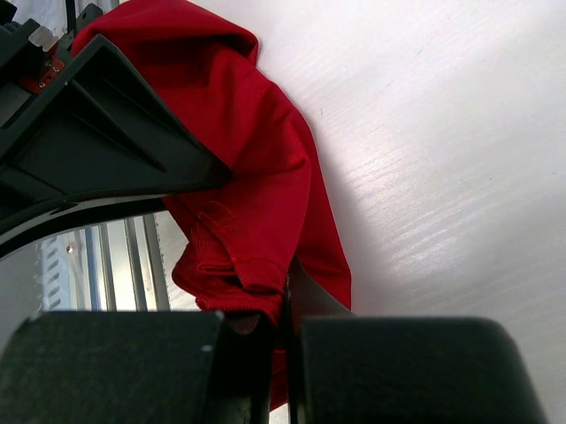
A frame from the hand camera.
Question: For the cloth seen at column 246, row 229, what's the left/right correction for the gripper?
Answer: 1.2 centimetres to the left

